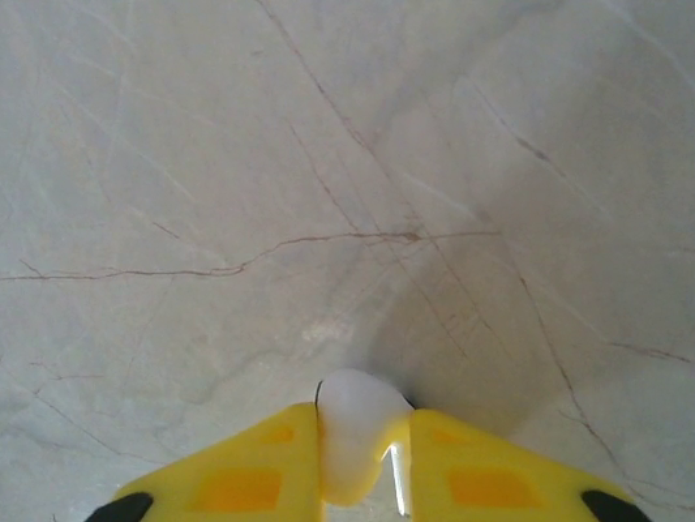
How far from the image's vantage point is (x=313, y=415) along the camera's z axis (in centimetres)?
8.8

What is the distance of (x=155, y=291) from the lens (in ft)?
0.372

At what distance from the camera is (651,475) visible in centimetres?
8.4

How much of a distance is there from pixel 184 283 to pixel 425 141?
0.198 feet

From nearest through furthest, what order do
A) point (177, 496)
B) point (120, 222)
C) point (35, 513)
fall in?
1. point (177, 496)
2. point (120, 222)
3. point (35, 513)

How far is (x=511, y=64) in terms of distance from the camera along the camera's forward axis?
72 mm

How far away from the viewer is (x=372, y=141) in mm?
83

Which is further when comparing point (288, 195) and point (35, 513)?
point (35, 513)

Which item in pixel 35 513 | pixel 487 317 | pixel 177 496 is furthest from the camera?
pixel 35 513

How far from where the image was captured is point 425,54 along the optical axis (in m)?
0.076

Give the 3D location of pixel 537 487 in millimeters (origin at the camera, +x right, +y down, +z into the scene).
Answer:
(24, 29, 65)

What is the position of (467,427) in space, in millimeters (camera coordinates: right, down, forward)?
(19, 26, 82)

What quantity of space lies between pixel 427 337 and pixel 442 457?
24mm

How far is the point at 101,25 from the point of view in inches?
3.78

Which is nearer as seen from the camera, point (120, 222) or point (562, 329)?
point (562, 329)

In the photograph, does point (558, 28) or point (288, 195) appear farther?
point (288, 195)

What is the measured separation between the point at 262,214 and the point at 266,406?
43mm

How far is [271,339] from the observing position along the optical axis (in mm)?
105

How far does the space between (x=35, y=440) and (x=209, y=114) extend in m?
0.120

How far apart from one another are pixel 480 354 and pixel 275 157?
0.050 metres

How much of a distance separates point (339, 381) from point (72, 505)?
11.2cm

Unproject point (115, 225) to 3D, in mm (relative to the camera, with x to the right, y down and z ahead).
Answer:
(-50, -8, 112)

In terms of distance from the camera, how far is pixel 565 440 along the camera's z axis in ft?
0.288
